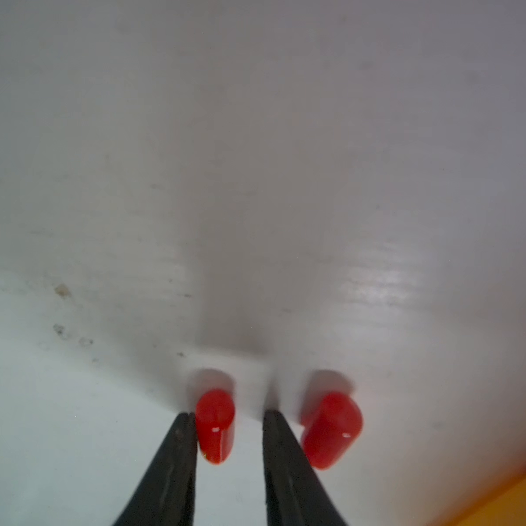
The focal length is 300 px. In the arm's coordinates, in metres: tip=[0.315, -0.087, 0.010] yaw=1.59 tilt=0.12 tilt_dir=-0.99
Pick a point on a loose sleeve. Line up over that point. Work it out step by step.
Loose sleeve: at (215, 425)
Spot straight below the gripper: (232, 426)
Offset right in the picture ≈ -0.004 m
Offset up in the picture ≈ 0.008 m
Picture right, in the arm's axes = (cos(yaw), sin(yaw)) = (cos(1.59), sin(1.59)) = (-0.019, 1.000)
Picture up, in the arm's axes = (-sin(yaw), cos(yaw)) = (-1.000, -0.019)
Move = offset right × picture right + offset up × picture up = -0.004 × (-0.019, 1.000) + 0.008 × (-1.000, -0.019) = (-0.008, -0.004) m
Target = tip + move = (0.315, -0.087) + (-0.008, -0.004) = (0.307, -0.091) m
Length of the move = √((-0.008)² + (-0.004)²) = 0.009 m
Lined up already (within 0.02 m)? 0.009 < 0.02, so yes
